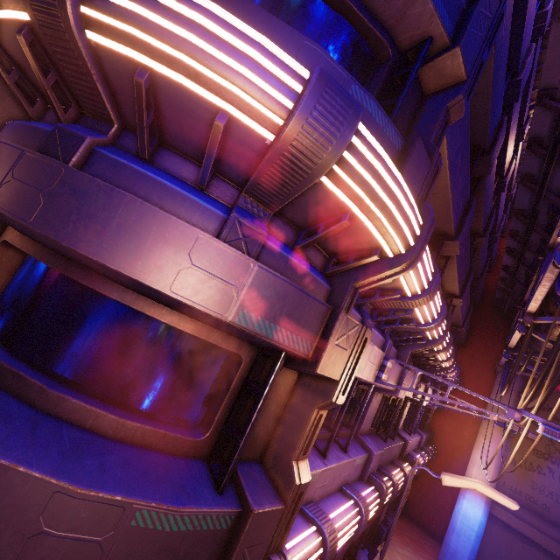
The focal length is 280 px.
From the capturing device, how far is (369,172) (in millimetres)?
2801

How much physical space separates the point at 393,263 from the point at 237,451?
2.92 metres

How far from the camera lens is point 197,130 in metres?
2.75

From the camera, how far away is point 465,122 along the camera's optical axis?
5.93 meters

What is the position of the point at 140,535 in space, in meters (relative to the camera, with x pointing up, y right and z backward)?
(-2.21, -1.21, -2.42)

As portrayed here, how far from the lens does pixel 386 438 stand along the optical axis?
9.09 m

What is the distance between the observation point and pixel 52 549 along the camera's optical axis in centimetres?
219

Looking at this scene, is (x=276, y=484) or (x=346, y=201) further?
(x=276, y=484)

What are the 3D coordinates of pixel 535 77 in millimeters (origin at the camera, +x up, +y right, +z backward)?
(9111, 11472, -12594)

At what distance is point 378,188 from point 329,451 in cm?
520

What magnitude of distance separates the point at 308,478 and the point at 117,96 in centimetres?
473

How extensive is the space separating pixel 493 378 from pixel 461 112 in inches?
795

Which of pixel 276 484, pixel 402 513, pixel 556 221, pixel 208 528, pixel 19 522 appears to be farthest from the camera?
pixel 402 513

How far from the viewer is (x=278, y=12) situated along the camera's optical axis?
3723 mm

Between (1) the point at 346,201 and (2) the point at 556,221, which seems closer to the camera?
(1) the point at 346,201

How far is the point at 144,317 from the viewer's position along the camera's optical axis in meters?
3.11

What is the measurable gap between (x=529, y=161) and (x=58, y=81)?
11.6m

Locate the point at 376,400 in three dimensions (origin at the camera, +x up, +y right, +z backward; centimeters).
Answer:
(-341, 274, -793)

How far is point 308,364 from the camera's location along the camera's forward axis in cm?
317

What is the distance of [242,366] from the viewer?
3.33 meters

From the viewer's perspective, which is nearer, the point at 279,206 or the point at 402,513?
the point at 279,206

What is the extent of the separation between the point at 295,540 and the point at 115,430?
2.98 m

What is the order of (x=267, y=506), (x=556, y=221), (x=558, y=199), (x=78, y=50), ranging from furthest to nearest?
(x=556, y=221)
(x=558, y=199)
(x=267, y=506)
(x=78, y=50)
